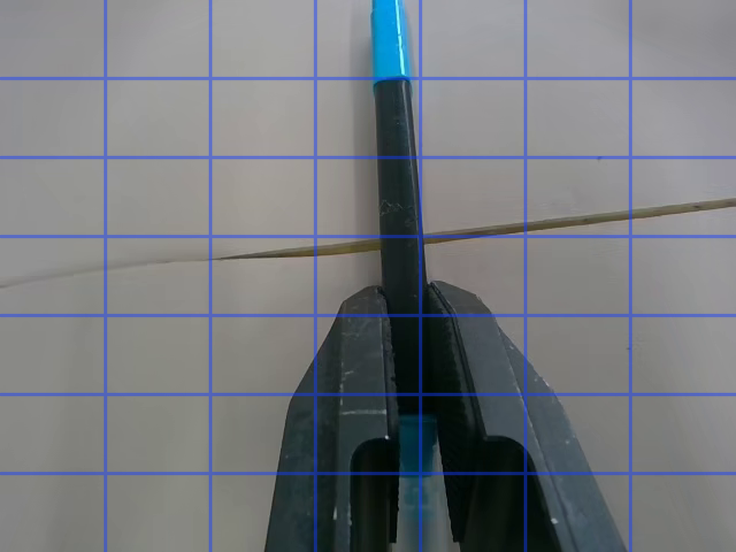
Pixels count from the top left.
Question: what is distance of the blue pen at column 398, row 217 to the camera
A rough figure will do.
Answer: 0.10 metres from the camera.

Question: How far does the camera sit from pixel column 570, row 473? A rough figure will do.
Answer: I'd estimate 0.06 metres.

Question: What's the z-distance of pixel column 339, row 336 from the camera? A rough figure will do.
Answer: Close to 0.07 metres.

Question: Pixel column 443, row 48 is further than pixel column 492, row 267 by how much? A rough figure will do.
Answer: My estimate is 0.02 metres.

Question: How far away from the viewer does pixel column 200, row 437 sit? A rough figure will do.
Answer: Pixel column 200, row 437 sits about 0.10 metres away.

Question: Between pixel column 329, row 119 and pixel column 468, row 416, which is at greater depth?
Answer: I'd go with pixel column 329, row 119.

